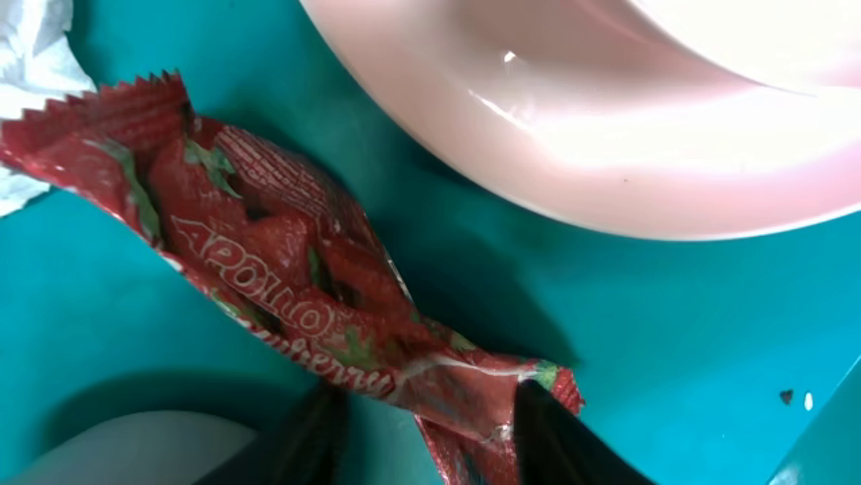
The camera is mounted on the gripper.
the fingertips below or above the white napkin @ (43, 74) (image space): below
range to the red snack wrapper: 7.7 cm
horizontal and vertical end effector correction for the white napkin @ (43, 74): left: 8.3 cm, up: 6.4 cm
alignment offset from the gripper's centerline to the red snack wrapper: left: 3.6 cm, up: 4.5 cm
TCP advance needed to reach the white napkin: 2.9 cm
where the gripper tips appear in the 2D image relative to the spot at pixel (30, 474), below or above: above
